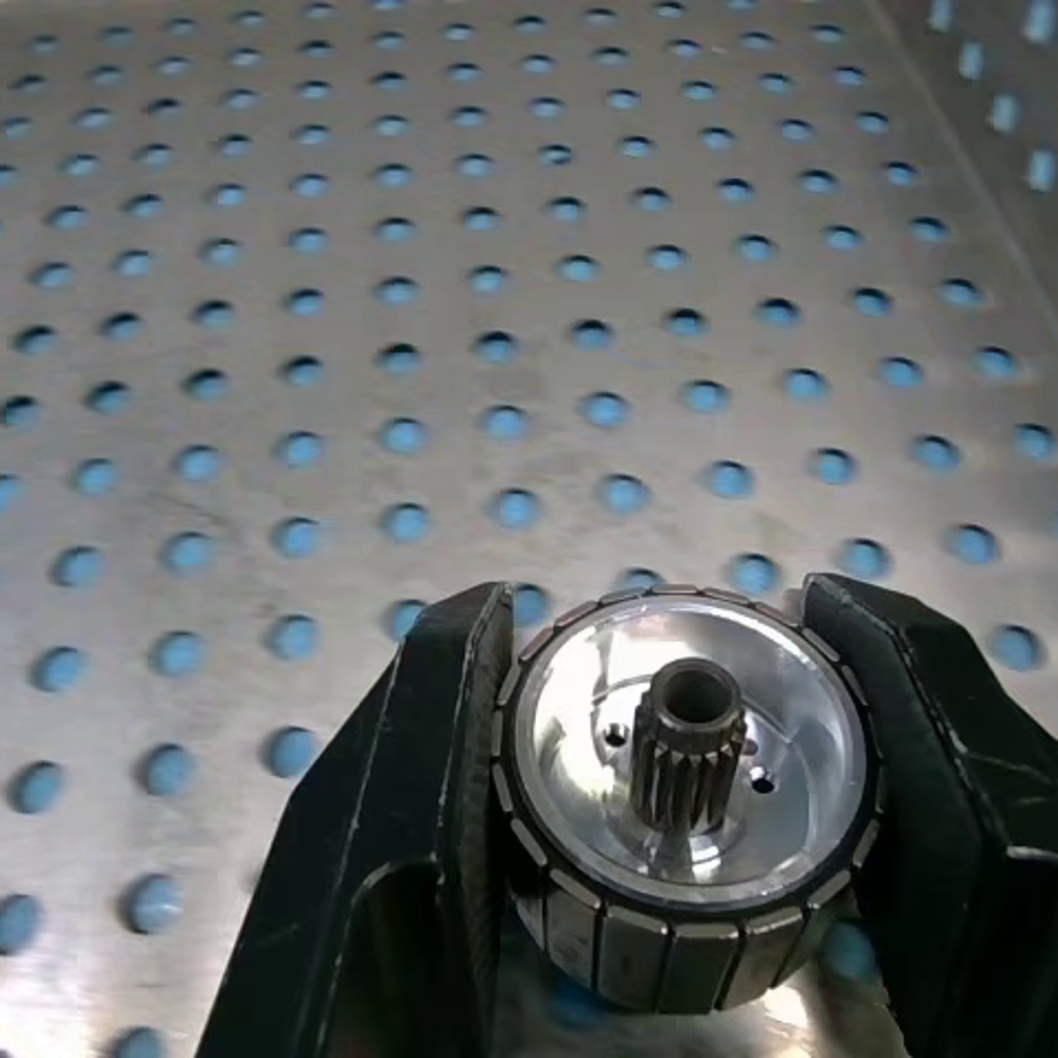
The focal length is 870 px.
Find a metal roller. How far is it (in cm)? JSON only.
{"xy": [688, 785], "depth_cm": 7.4}
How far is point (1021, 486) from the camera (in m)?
0.127
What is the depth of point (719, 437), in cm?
13.3
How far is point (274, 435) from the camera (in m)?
0.135
